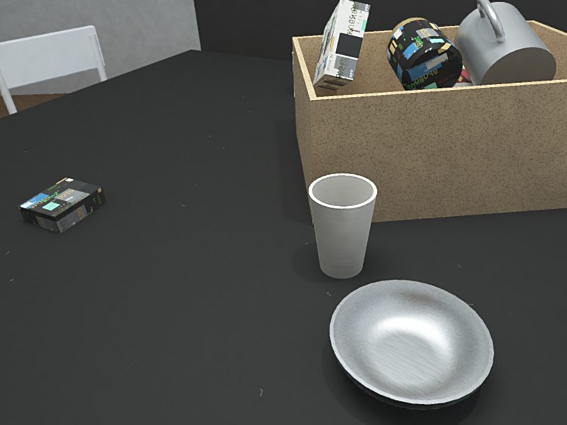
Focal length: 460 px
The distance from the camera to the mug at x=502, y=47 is 54.6 cm.
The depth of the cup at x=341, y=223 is 45.5 cm.
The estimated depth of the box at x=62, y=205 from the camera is 61.8 cm.
